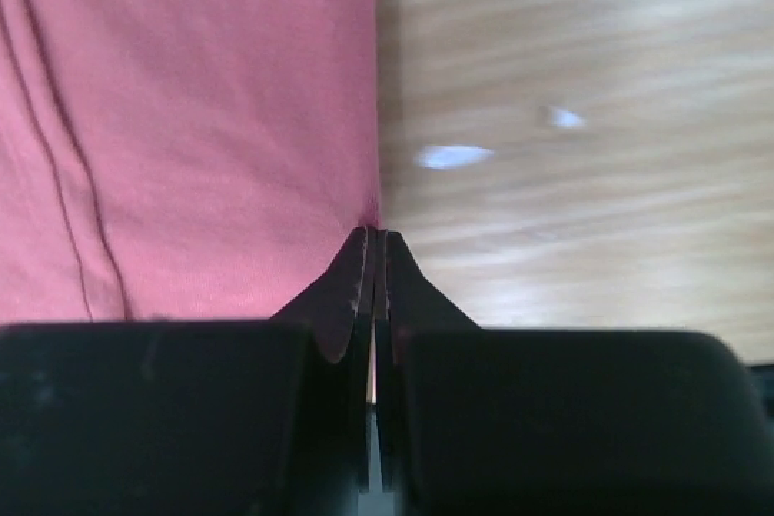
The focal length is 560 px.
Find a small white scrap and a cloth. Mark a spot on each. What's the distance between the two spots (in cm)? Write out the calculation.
Small white scrap: pixel (434, 157), depth ≈ 15.1 cm
Cloth: pixel (150, 7), depth ≈ 13.7 cm
Offset across the image ≈ 8.0 cm
Depth offset = 15.1 − 13.7 = 1.4 cm
Straight-line distance = √(offset across the image² + depth offset²) = √(8.0² + 1.4²) = 8.1 cm
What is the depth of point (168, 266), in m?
0.18
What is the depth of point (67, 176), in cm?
16.3
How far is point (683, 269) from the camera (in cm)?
16.2
